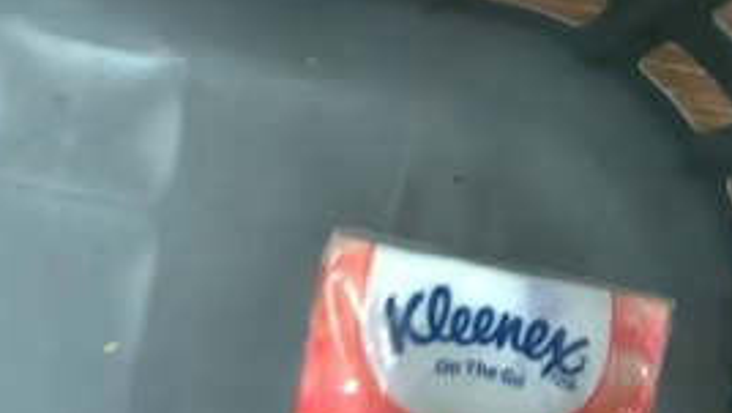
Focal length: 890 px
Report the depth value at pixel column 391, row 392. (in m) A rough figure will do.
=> 0.12m
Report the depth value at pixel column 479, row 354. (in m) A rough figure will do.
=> 0.12m
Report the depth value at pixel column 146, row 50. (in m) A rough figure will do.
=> 0.15m
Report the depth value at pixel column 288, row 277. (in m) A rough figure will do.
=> 0.15m
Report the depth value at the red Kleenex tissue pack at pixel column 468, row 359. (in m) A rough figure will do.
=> 0.12m
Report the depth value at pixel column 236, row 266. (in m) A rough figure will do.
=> 0.15m
